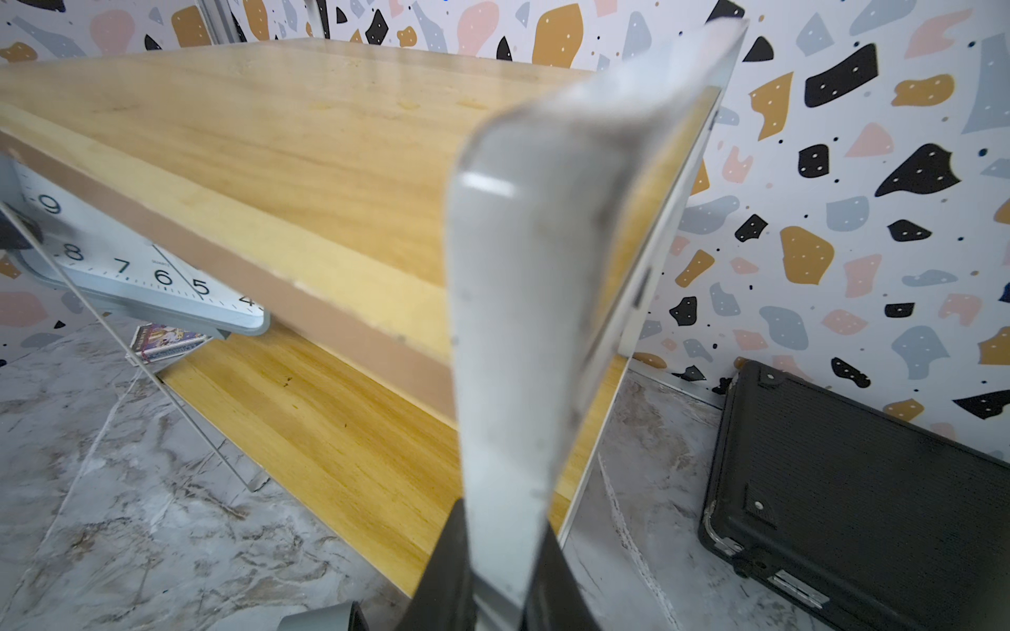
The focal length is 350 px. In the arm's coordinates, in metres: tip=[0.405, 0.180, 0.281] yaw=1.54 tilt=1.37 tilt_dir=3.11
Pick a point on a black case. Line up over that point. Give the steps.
Black case: pixel (857, 511)
Where the gripper would land: below the picture
Error right in the picture ≈ 0.306 m
Error up in the picture ≈ 0.097 m
Picture right, in the arm's axes = (cos(yaw), sin(yaw)) = (cos(1.54), sin(1.54)) = (0.031, 1.000)
Picture up, in the arm's axes = (-sin(yaw), cos(yaw)) = (-1.000, 0.031)
Move = error right × picture right + error up × picture up = 0.306 × (0.031, 1.000) + 0.097 × (-1.000, 0.031) = (-0.088, 0.309) m
New position = tip + move = (0.405, 0.180) + (-0.088, 0.309) = (0.317, 0.489) m
Distance to move = √((-0.088)² + 0.309²) = 0.321 m
Lined up before the move (within 0.02 m)? 0.321 ≥ 0.02, so no
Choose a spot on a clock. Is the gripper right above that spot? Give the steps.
Clock: pixel (131, 277)
Where the gripper would land: below the picture
Error right in the picture ≈ -0.248 m
Error up in the picture ≈ 0.154 m
Picture right, in the arm's axes = (cos(yaw), sin(yaw)) = (cos(1.54), sin(1.54)) = (0.031, 1.000)
Picture up, in the arm's axes = (-sin(yaw), cos(yaw)) = (-1.000, 0.031)
Move = error right × picture right + error up × picture up = -0.248 × (0.031, 1.000) + 0.154 × (-1.000, 0.031) = (-0.162, -0.243) m
New position = tip + move = (0.405, 0.180) + (-0.162, -0.243) = (0.243, -0.063) m
Distance to move = √((-0.162)² + (-0.243)²) = 0.292 m
Lined up (within 0.02 m)? 0.292 ≥ 0.02, so no
